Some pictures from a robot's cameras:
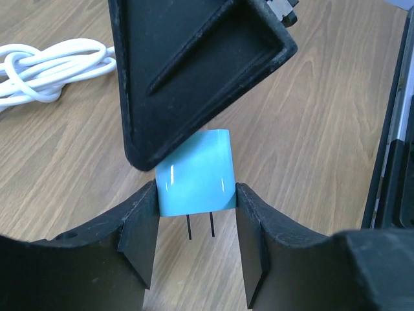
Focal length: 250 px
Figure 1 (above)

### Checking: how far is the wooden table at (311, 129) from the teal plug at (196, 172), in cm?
21.5

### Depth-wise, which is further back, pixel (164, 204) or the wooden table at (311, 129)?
wooden table at (311, 129)

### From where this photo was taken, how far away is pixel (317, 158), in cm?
28.4

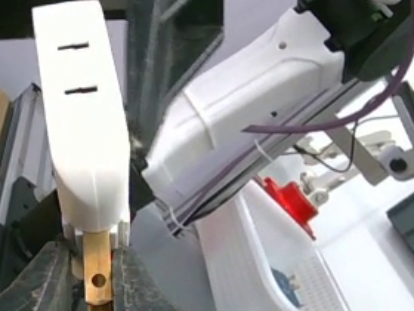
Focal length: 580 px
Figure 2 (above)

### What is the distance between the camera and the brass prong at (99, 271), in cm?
13.1

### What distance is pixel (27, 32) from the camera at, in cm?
20.1

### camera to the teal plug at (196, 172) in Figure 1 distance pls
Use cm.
12.8

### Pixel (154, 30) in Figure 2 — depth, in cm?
14.6

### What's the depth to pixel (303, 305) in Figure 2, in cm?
93.5

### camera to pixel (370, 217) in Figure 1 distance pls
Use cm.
26.8

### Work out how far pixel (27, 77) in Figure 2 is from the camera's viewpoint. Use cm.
78.7

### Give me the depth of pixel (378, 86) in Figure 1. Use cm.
33.8

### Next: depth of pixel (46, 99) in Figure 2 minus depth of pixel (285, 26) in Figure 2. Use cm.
-38.2

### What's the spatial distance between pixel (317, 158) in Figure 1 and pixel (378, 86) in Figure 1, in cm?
15.4

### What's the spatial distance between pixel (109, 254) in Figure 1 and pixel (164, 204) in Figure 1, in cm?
5.9

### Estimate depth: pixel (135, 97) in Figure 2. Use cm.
13.9

